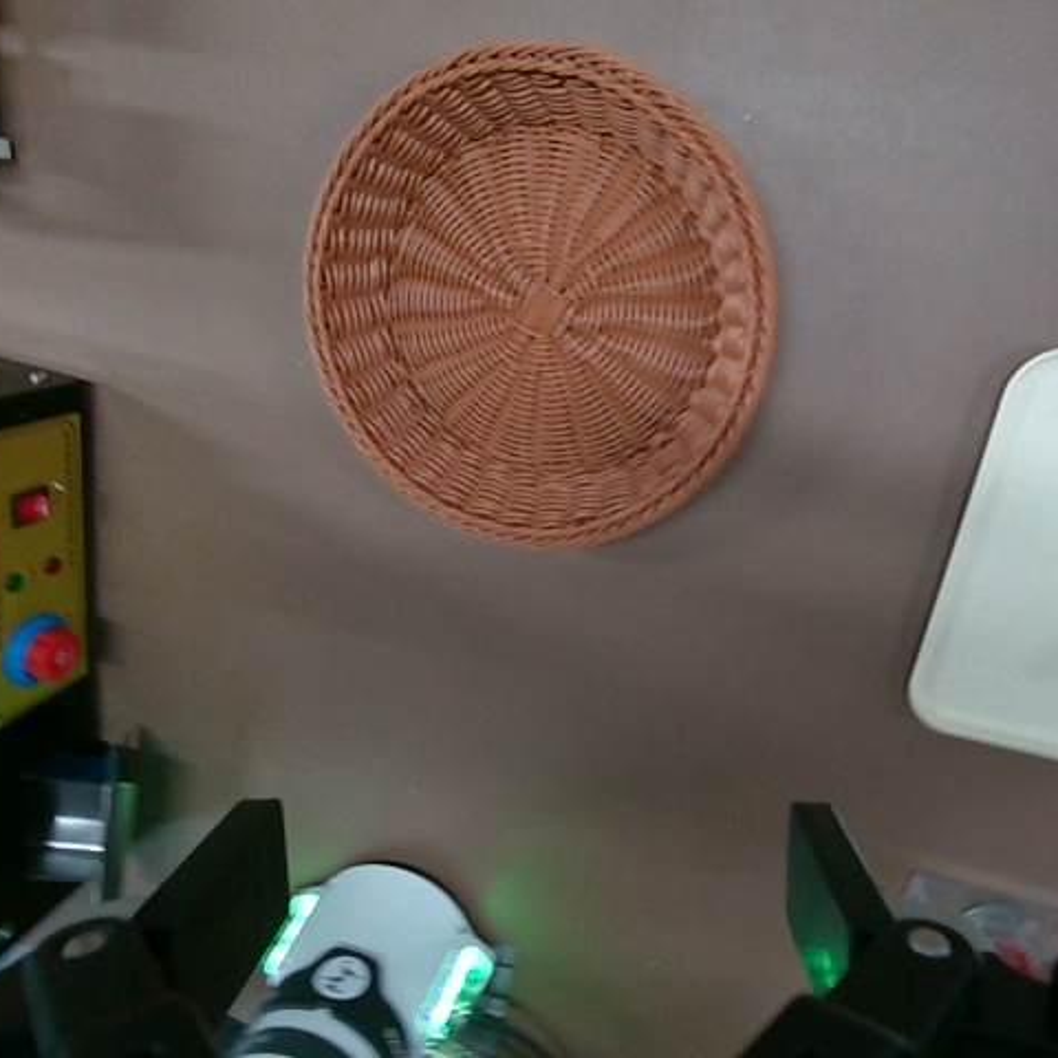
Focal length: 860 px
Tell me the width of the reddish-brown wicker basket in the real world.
28.8 cm.
